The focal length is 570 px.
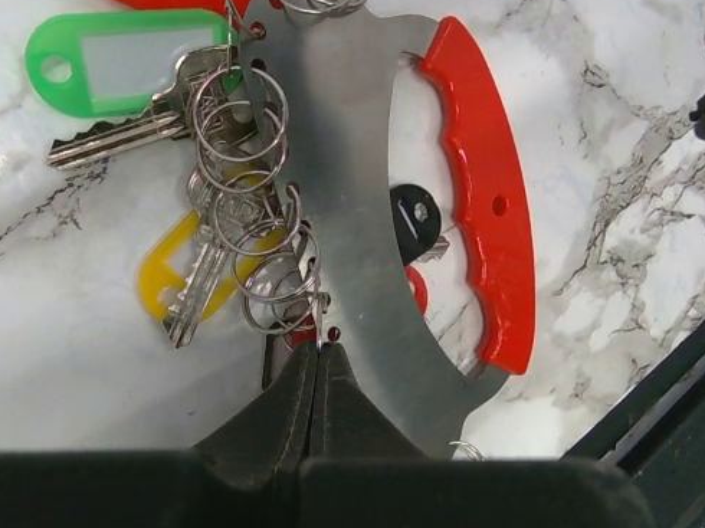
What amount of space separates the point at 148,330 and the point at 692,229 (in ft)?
0.73

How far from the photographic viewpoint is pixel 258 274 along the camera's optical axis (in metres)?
0.15

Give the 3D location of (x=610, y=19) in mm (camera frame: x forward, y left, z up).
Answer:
(209, -94, 89)

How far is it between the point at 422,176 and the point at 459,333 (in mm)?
54

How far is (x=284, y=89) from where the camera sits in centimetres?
14.0

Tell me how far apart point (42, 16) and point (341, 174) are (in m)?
0.08

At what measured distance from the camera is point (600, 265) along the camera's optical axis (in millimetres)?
218

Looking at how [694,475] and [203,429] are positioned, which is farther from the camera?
[694,475]

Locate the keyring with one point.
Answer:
(341, 177)

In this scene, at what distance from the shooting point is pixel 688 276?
24.4 centimetres

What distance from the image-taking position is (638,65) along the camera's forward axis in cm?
21.7

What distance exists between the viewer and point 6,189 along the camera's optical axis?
0.415ft

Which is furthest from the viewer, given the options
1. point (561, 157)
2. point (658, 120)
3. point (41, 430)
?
point (658, 120)

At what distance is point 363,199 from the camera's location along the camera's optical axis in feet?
0.51

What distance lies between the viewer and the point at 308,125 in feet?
0.47

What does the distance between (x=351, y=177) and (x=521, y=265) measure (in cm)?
7.2

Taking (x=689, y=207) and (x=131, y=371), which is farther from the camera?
(x=689, y=207)

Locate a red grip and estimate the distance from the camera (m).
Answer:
(485, 206), 0.181 m

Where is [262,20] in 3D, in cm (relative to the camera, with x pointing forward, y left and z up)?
(13.6, 2.2, 5.8)
